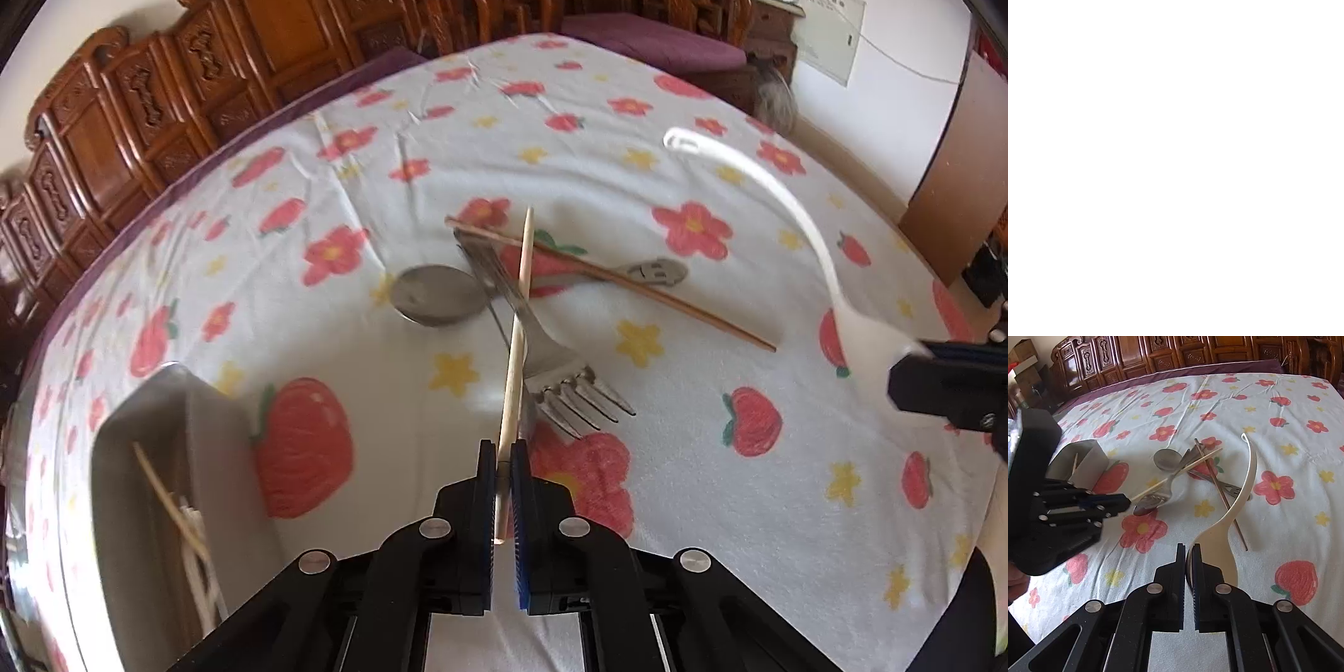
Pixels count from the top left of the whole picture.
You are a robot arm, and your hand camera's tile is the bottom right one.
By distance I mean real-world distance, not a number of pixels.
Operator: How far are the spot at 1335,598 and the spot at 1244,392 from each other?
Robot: Close to 18.4 in.
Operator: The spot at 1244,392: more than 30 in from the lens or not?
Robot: no
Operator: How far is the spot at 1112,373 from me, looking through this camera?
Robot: Estimated at 49.5 in.
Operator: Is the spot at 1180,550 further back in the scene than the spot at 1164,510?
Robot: no
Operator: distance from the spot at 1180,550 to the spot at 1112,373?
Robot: Just about 64.8 in.
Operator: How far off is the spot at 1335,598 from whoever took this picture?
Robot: I'd estimate 5.2 in.
